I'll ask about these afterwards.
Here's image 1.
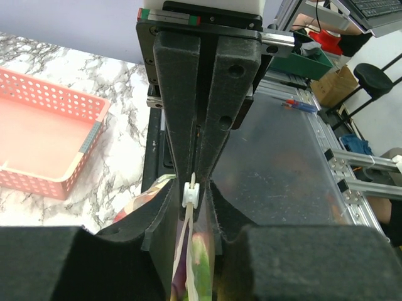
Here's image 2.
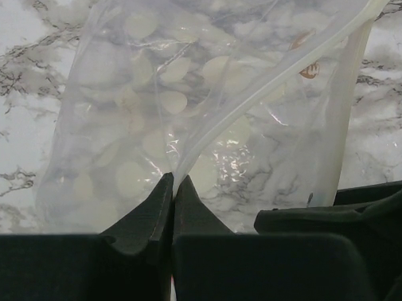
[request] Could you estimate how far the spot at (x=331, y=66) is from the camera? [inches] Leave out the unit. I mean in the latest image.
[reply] 11.9
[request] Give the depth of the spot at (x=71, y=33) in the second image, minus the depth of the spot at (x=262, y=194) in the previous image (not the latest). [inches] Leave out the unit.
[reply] -9.4
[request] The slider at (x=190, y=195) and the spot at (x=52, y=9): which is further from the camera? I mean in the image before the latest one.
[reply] spot at (x=52, y=9)
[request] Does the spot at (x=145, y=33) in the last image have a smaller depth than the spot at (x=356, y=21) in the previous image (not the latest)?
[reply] yes
